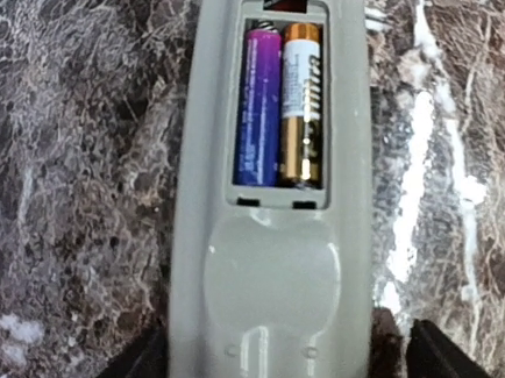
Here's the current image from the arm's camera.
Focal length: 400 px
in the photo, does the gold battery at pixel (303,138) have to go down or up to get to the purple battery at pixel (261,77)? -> Up
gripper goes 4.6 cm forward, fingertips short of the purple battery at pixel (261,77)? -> No
